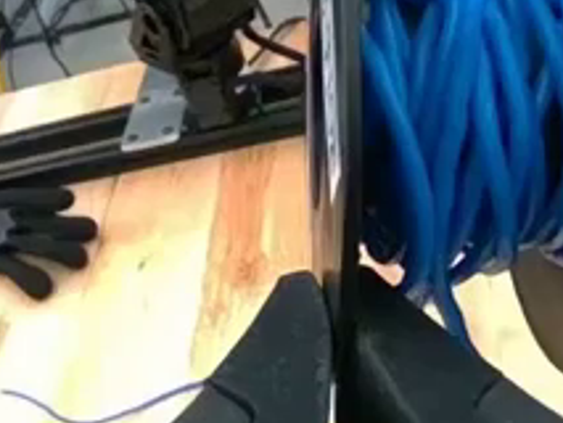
Say which is more distant from the camera: the point at [202, 281] or the point at [292, 389].
Answer:
the point at [202, 281]
The point at [535, 175] — depth?
Answer:
roughly 11.7 cm
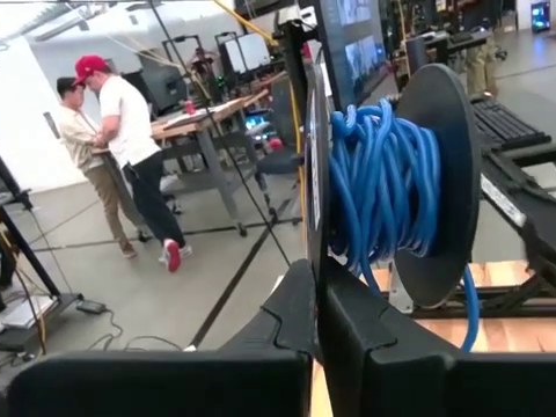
Say which is more distant from the camera: the point at [199, 342] or the point at [53, 279].
Answer:
the point at [53, 279]
The point at [326, 257] — depth?
Answer:
roughly 9.1 cm
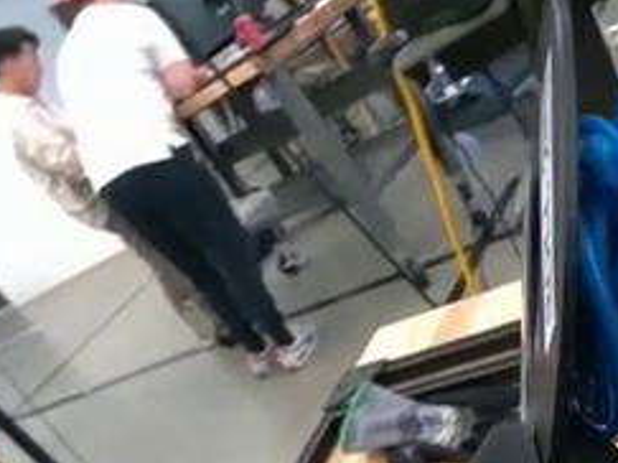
Say which is more distant from the camera: the point at [560, 235] or the point at [319, 339].
Answer:
the point at [319, 339]
The point at [8, 82] — depth?
Answer:
roughly 352.4 cm
